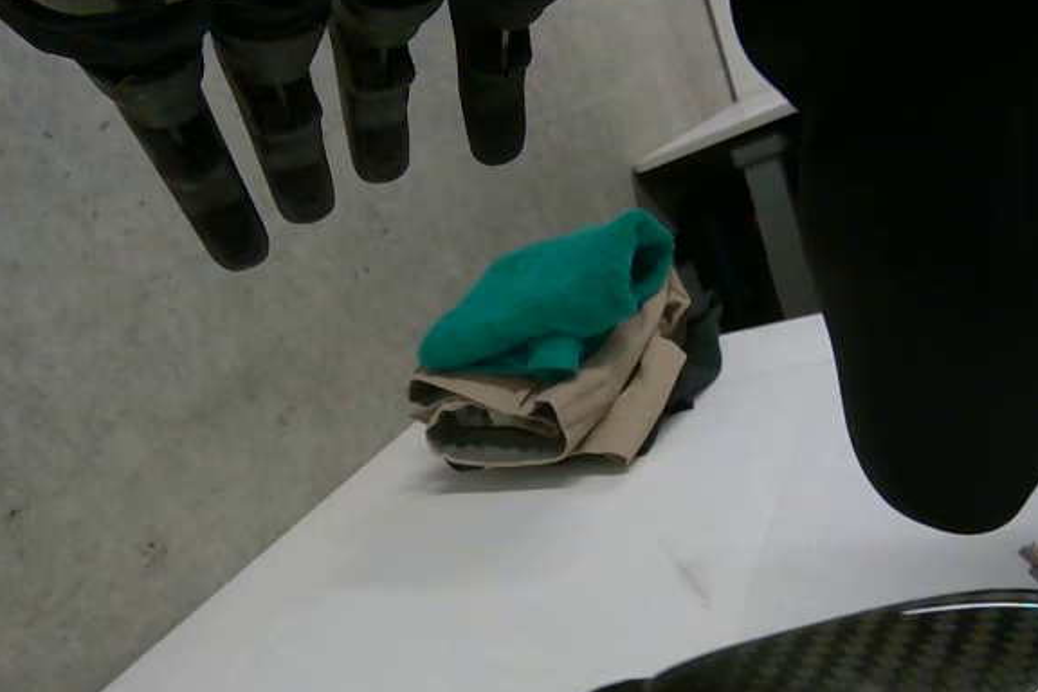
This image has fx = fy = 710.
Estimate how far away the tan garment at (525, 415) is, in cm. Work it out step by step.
Actual size ≈ 23.4 cm
Edges: (435, 450), (684, 355)
Size in pixels = √((684 − 435)² + (450 − 355)²) = 267 px
Distance from the camera = focal length × actual size / size in pixels = 710 × 23.4 / 267 = 62.2 cm
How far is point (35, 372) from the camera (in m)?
0.605
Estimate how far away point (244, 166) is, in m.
0.803
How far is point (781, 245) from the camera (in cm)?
168.9
